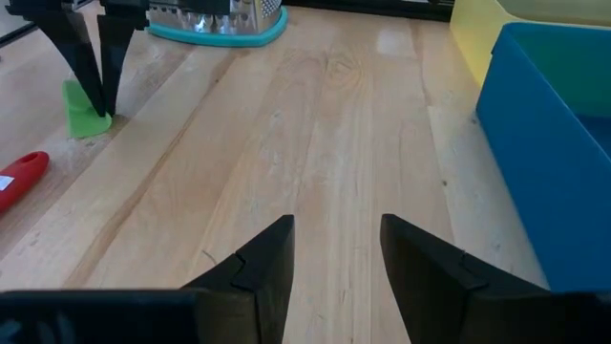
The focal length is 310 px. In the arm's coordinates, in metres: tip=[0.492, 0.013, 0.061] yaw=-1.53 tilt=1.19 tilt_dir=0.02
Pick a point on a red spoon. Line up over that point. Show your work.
Red spoon: at (20, 176)
Spot straight below the gripper: (323, 303)
Offset right in the image ≈ -0.177 m
Offset up in the image ≈ 0.063 m
Image right, in the arm's axes = (cos(yaw), sin(yaw)) = (cos(-1.53), sin(-1.53)) = (0.041, -0.999)
Image up, in the arm's axes = (-sin(yaw), cos(yaw)) = (0.999, 0.041)
Move = offset right * image right + offset up * image up = -0.177 * (0.041, -0.999) + 0.063 * (0.999, 0.041) = (0.056, 0.179) m
Target = tip + move = (0.492, 0.013) + (0.056, 0.179) = (0.548, 0.192) m
Distance to move = sqrt(0.056^2 + 0.179^2) = 0.188 m
Already lined up (within 0.02 m)? 0.188 >= 0.02, so no
